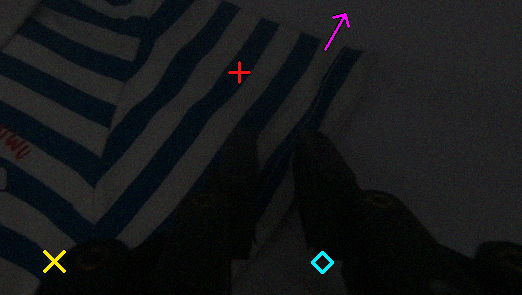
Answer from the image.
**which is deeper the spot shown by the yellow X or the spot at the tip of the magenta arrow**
the spot at the tip of the magenta arrow

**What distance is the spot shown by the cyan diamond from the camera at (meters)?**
0.102 m

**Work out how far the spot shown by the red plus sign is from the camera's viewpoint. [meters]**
0.120 m

